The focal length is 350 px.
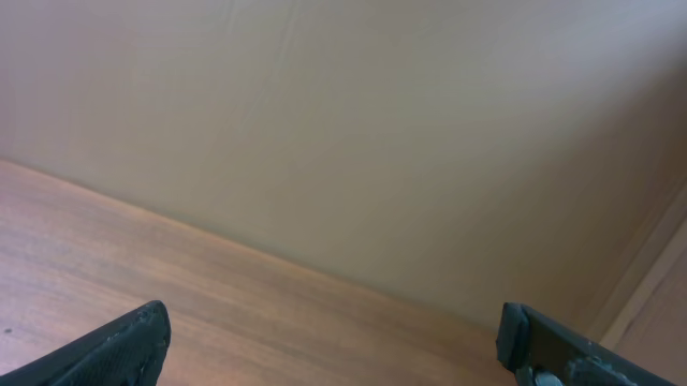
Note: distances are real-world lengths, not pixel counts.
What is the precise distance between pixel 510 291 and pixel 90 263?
0.724 metres

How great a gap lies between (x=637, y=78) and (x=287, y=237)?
26.02 inches

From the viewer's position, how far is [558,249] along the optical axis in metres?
0.648

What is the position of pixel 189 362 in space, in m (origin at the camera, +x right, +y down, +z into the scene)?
(-0.175, 0.198, 0.401)

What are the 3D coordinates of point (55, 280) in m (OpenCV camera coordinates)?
(-0.371, 0.115, 0.449)

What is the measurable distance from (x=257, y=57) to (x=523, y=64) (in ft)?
1.474

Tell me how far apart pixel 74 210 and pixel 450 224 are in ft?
2.229

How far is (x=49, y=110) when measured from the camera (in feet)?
2.197

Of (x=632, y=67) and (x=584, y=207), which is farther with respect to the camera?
(x=584, y=207)

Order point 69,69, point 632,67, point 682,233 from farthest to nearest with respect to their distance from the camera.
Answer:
point 69,69
point 682,233
point 632,67

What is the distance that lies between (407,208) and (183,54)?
0.494 m

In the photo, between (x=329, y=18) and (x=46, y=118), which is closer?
(x=329, y=18)

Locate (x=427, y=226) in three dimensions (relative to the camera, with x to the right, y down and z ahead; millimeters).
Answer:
(166, 65, 660)

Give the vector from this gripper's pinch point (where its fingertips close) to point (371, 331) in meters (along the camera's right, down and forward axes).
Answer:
(0.052, 0.193, 0.471)

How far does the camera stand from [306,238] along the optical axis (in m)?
0.690

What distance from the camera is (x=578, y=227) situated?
63.4 centimetres

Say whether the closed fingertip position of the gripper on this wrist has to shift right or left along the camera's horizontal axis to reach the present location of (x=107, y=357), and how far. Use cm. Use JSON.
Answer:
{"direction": "left", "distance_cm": 4.7}

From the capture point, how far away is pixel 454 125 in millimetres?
606

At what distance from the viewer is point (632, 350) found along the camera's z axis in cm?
61.9

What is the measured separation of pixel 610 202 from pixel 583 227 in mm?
62

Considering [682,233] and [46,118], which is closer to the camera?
[682,233]

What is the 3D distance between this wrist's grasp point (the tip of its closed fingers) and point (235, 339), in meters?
0.420

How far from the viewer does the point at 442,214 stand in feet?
2.139

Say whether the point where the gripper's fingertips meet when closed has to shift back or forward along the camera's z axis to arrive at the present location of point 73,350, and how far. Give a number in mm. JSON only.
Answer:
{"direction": "back", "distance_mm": 30}

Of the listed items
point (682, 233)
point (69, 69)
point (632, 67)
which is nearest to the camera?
point (632, 67)

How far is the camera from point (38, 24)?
2.059ft

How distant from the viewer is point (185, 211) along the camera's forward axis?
699mm
